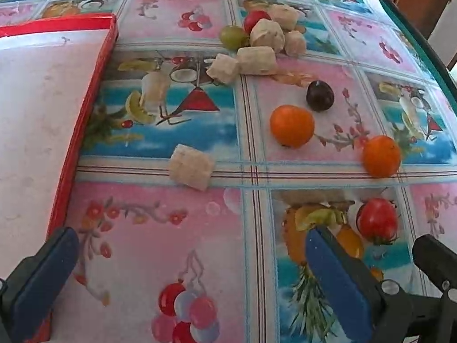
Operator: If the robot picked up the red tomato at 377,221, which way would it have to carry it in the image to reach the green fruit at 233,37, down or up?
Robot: up
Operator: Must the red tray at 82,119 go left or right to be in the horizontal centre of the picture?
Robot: right
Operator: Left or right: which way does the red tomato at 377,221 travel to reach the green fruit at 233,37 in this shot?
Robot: left
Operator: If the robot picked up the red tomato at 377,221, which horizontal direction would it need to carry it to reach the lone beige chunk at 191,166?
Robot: left
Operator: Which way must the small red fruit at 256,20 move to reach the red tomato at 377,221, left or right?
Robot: right
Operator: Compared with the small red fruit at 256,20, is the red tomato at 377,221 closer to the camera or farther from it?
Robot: closer
